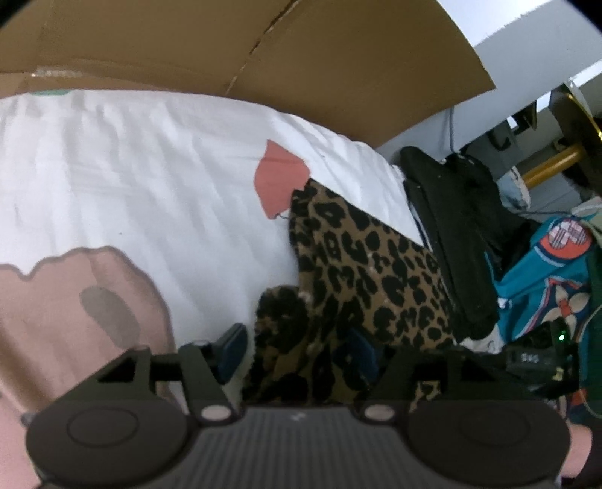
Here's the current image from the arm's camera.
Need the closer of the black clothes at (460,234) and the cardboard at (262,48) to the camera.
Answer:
The cardboard.
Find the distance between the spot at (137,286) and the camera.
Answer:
12.1 centimeters.
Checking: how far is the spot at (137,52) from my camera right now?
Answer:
15.6 centimeters.
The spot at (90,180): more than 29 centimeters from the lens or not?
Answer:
Nope.
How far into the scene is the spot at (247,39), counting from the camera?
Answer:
18.0 centimeters.
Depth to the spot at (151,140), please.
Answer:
15.9 centimeters.
